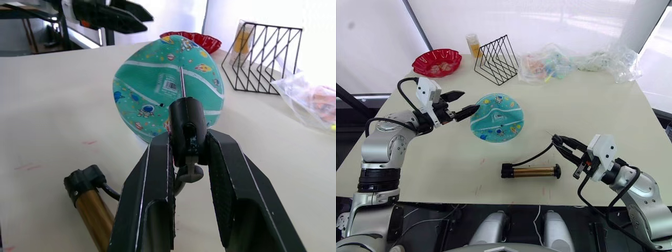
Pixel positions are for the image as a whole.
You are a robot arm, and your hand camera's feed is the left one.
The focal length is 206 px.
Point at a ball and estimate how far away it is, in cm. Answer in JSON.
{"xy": [158, 100], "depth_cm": 30.0}
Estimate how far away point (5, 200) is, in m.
0.253
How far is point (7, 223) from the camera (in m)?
0.231
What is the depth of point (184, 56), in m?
0.282
